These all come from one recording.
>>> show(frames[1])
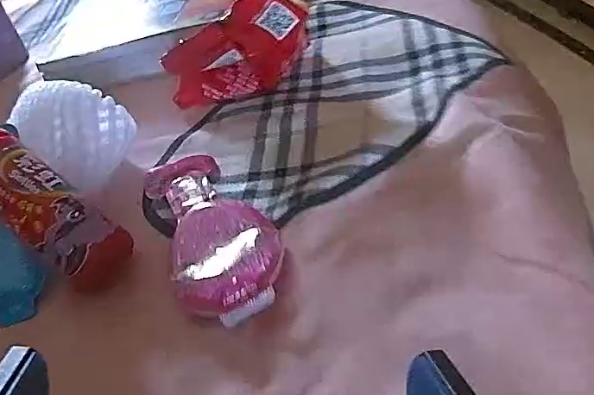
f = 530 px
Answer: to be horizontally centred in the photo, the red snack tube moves right.
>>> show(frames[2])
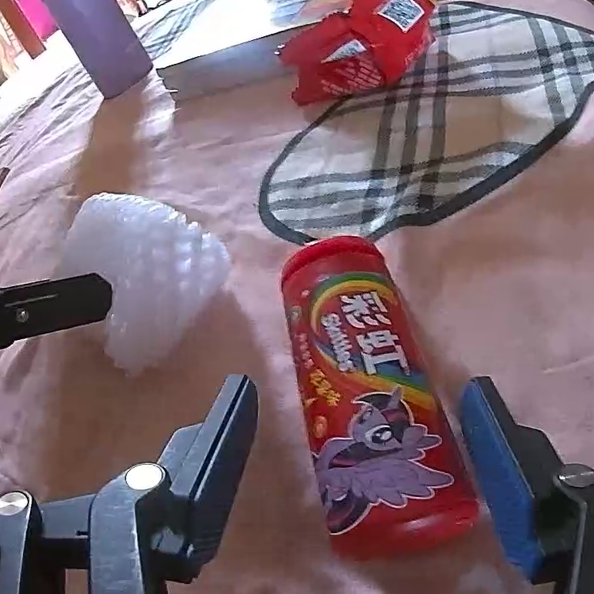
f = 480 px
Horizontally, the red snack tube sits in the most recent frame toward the right.
